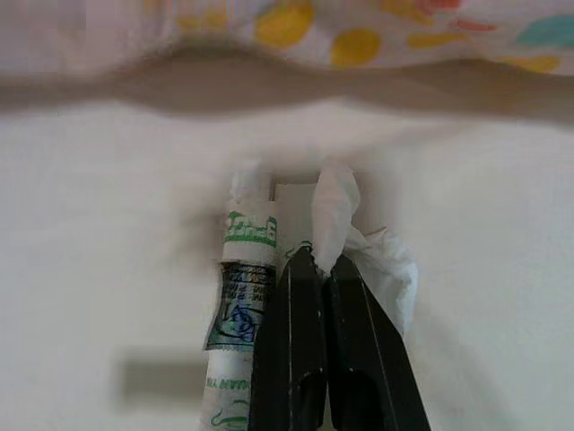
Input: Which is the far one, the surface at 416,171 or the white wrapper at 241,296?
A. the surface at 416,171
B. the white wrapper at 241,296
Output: A
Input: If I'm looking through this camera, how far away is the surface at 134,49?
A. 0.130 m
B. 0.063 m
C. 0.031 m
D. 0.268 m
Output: A
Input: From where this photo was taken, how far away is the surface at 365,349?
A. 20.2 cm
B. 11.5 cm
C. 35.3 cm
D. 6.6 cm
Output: D
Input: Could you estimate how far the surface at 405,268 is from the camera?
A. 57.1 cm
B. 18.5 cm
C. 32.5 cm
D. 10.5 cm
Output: D
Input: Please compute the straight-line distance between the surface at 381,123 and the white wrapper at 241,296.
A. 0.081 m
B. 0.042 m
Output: A
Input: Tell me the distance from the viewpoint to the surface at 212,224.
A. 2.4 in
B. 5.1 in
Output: B
